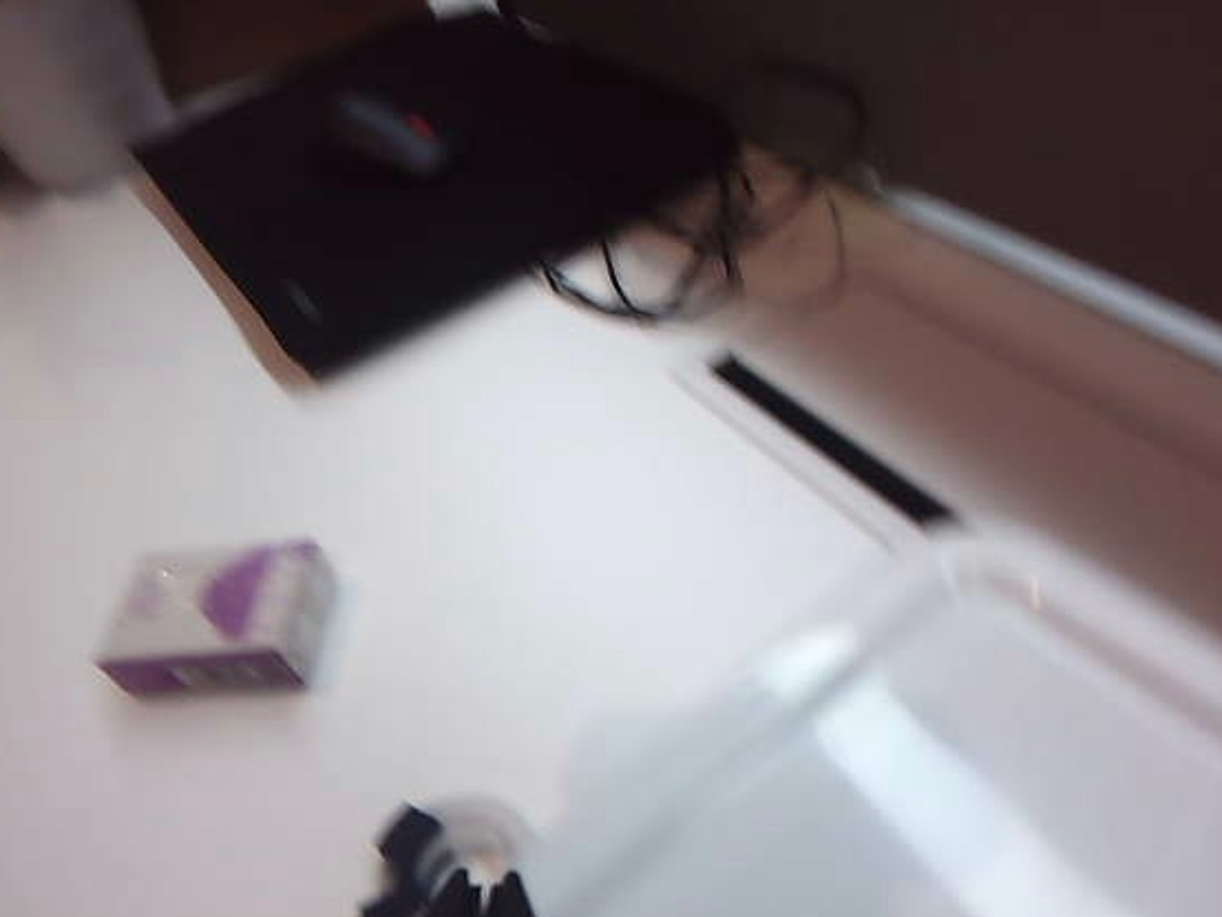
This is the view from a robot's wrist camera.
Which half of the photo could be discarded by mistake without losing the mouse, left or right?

Right.

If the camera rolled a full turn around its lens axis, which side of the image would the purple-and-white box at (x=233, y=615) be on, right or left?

Left.

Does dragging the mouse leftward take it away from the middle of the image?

Yes.

